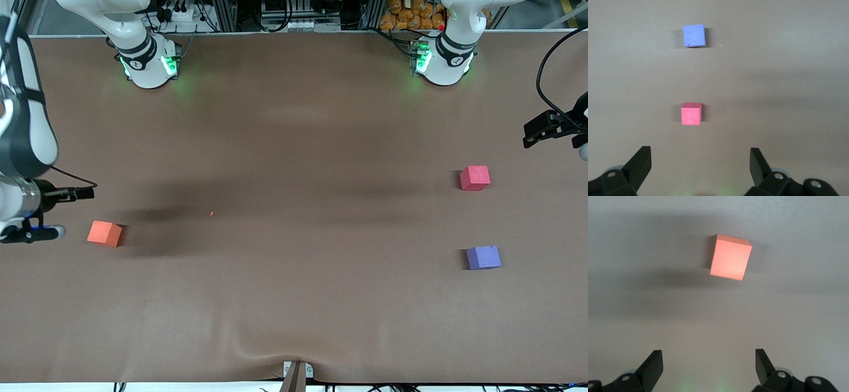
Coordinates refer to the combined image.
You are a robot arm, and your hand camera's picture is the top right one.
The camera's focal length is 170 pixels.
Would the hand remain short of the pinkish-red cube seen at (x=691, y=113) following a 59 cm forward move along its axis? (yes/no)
No
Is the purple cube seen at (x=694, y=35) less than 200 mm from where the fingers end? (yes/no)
No
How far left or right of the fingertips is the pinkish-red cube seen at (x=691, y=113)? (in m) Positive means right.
-0.056
